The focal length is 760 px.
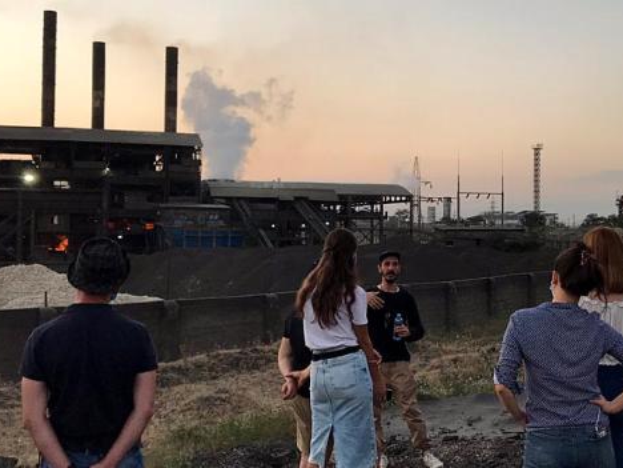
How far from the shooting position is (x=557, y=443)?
121 inches

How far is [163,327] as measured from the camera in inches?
661

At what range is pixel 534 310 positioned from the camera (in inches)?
124

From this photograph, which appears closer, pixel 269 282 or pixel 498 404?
pixel 498 404

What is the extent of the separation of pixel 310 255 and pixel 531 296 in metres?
11.7

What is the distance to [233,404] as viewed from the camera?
11230mm

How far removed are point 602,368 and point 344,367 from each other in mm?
1390

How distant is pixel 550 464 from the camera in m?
3.08

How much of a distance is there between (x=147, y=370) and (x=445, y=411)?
6.88 m

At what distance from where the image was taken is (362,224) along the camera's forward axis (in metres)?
78.8

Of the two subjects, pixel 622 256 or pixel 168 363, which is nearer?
pixel 622 256

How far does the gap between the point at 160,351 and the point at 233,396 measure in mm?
5377

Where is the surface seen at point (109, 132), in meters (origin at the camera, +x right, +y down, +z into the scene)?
(-15.08, -7.58, 58.06)

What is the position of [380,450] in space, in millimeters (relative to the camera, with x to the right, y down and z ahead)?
(543, 1706, 6028)

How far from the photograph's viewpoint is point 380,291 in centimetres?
587

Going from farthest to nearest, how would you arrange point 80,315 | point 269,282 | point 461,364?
point 269,282 → point 461,364 → point 80,315

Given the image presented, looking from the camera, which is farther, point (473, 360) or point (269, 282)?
point (269, 282)

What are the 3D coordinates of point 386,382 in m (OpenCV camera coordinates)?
(0.59, 1.16, 5.98)

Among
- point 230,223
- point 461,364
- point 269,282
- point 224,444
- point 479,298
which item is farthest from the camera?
point 230,223

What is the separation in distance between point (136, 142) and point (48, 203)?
10777 millimetres

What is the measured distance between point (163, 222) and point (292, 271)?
19506mm

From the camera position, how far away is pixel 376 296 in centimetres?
562

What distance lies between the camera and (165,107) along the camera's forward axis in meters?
63.6
